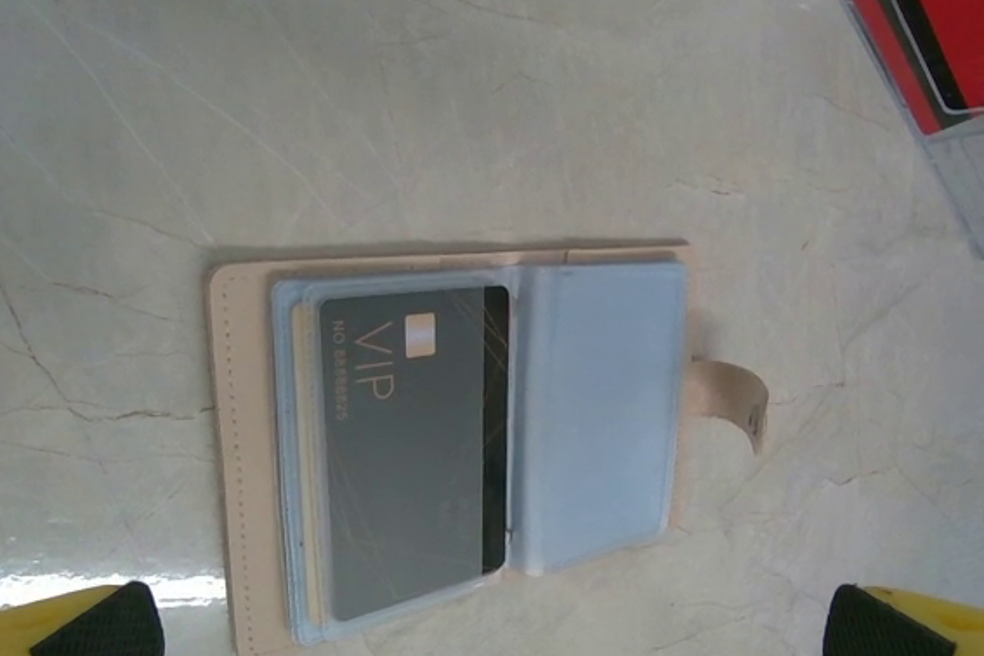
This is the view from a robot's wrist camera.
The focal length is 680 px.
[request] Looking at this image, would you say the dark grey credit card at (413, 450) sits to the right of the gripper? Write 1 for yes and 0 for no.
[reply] 0
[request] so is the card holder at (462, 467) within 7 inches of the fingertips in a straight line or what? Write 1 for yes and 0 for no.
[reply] 1
